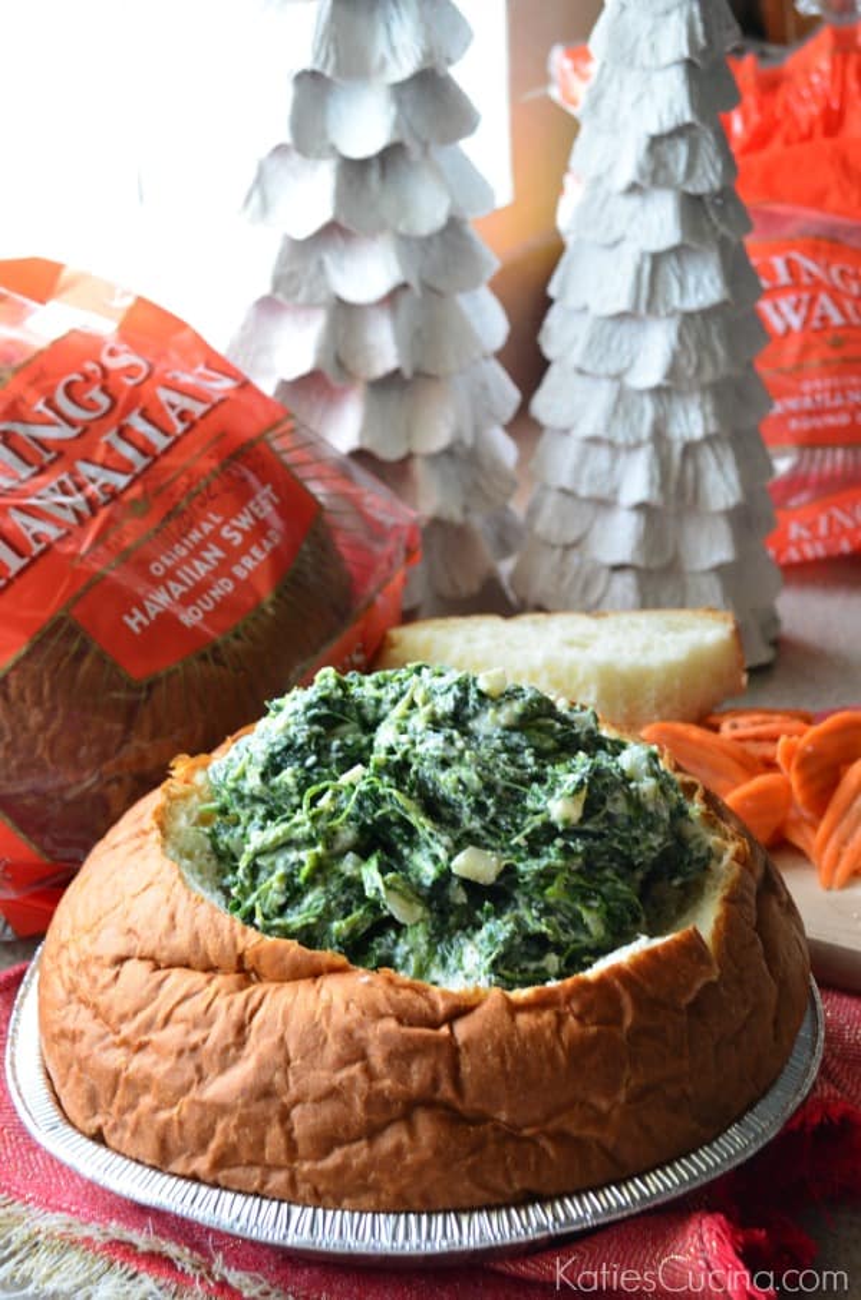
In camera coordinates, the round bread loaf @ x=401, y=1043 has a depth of 0.647 m.
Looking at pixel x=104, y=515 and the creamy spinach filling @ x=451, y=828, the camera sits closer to the creamy spinach filling @ x=451, y=828.
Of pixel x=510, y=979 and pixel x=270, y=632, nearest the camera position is pixel x=510, y=979.
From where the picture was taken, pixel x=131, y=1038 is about 0.676 m away.
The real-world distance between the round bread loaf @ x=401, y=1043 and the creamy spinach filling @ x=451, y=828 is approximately 0.077 m.
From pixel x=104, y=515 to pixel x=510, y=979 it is 0.301 m.
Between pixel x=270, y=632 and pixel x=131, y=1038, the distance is 0.277 m.
